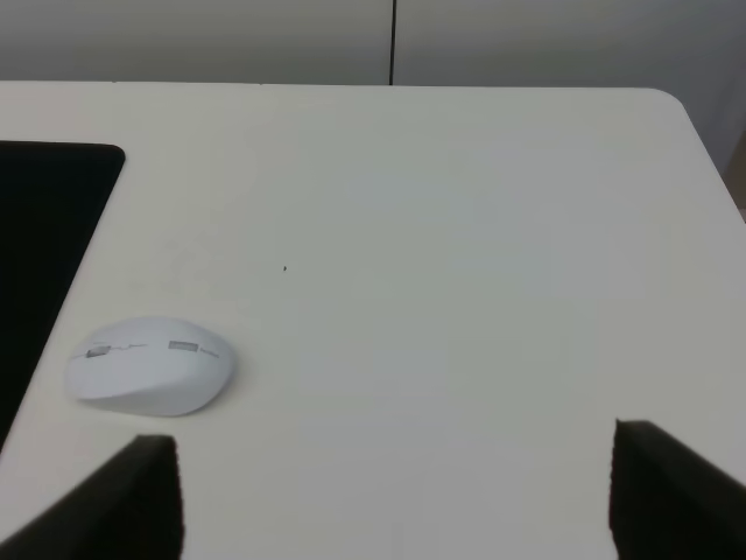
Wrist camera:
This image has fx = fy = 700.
Relative to the gripper, the mouse is on the left.
In the pointing direction, the distance still to close between the jaws and the mouse is 24.0cm.
